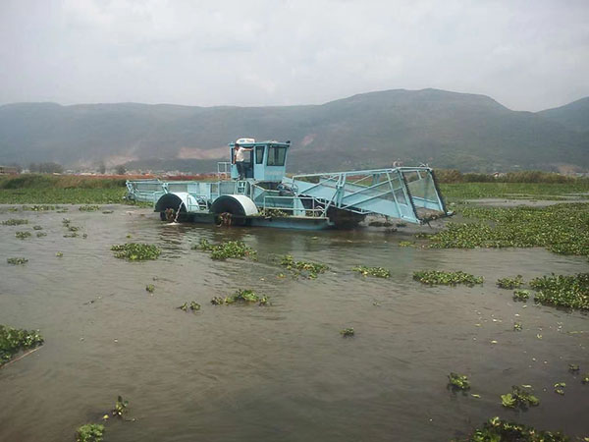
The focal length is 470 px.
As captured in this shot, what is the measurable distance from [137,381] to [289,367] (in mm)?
2076

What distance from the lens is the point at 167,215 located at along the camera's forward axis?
24047 mm

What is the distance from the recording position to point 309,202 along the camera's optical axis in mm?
21406

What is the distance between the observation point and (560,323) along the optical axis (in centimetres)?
859

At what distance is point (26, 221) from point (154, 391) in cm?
2239

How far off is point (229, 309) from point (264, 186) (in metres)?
13.2

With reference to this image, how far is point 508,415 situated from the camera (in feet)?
18.1

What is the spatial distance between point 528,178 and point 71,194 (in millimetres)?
59115

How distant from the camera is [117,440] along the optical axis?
502 cm

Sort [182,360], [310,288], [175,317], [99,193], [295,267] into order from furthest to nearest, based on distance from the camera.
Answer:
1. [99,193]
2. [295,267]
3. [310,288]
4. [175,317]
5. [182,360]

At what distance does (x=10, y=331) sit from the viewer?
7.60m

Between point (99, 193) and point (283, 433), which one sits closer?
point (283, 433)

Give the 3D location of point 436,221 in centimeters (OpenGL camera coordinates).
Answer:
(729, -3, -2439)

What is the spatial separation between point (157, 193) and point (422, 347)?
21225 mm

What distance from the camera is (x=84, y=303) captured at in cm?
988

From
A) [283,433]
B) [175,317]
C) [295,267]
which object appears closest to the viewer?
[283,433]

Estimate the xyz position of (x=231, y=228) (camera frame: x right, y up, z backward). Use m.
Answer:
(-2.90, -0.34, -21.69)

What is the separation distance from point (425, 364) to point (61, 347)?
565cm

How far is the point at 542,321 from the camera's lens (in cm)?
871

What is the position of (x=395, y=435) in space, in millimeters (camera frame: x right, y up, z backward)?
(1098, -2341, -5176)

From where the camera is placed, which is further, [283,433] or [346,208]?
[346,208]

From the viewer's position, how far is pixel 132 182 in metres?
29.3

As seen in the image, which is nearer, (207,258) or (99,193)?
(207,258)
